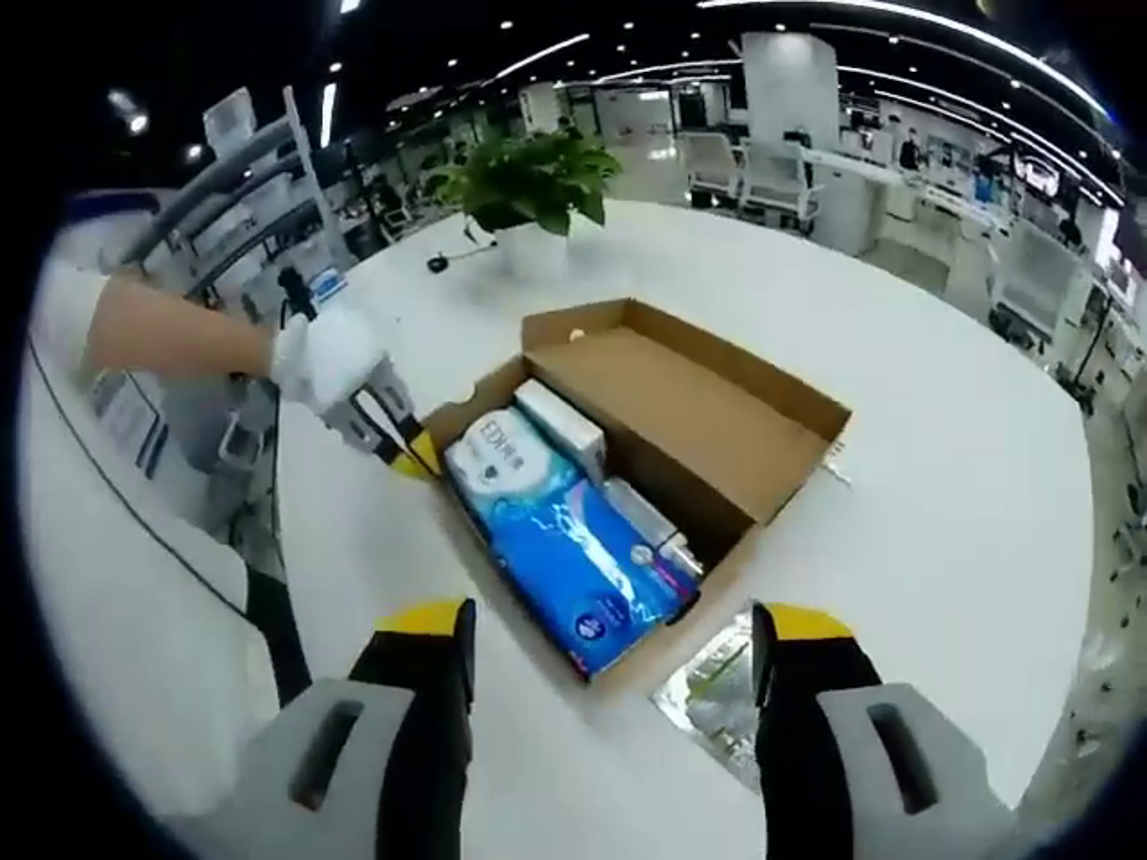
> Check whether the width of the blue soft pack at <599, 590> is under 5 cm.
No
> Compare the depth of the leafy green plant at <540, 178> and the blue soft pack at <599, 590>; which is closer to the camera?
The blue soft pack
